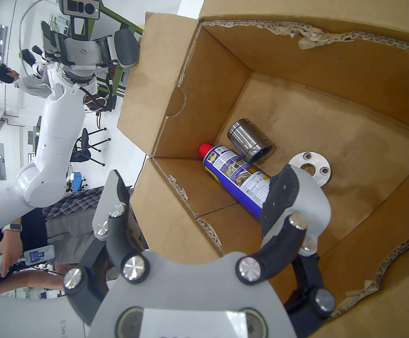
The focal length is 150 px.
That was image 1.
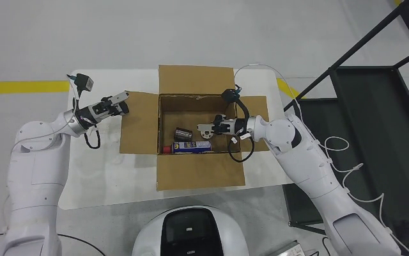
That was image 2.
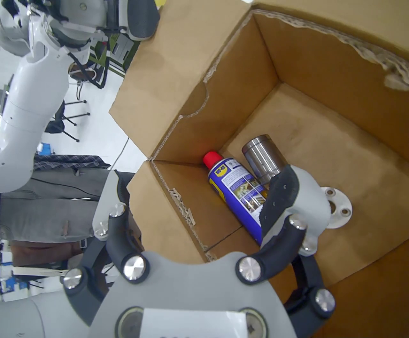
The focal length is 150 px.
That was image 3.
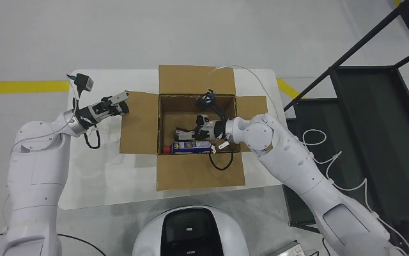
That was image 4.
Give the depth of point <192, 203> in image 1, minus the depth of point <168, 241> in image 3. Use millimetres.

37

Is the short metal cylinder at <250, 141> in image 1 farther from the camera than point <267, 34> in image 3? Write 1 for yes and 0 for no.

1

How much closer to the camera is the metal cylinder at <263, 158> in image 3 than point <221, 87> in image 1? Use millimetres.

54

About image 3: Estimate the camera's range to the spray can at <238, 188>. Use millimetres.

237

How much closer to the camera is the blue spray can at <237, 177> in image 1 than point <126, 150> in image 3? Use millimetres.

1449

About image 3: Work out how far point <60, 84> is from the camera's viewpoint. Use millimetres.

279

